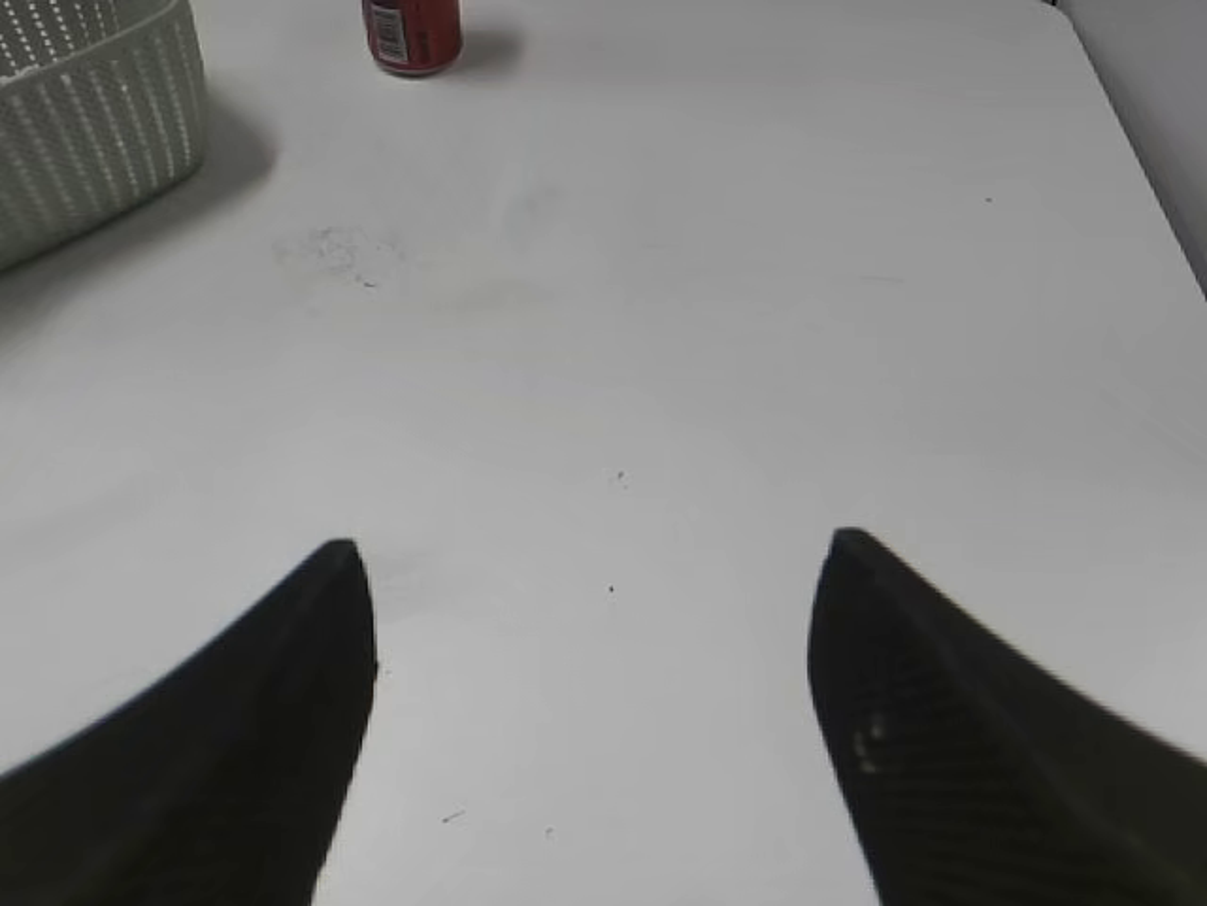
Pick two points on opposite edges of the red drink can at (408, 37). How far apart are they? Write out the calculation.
True size ≈ 5.4 cm
Edges: (368, 37), (461, 37)
Apparent size = 461 − 368 = 93 px
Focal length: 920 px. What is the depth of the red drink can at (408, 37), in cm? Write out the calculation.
Depth = focal length × true size / apparent size = 920 × 5.4 / 93 = 53.4 cm
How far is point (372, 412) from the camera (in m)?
0.404
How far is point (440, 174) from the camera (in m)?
0.506
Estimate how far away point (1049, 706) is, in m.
0.080
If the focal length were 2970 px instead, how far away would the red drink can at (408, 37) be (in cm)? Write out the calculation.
Depth = focal length × true size / apparent size = 2970 × 5.4 / 93 = 172.5 cm
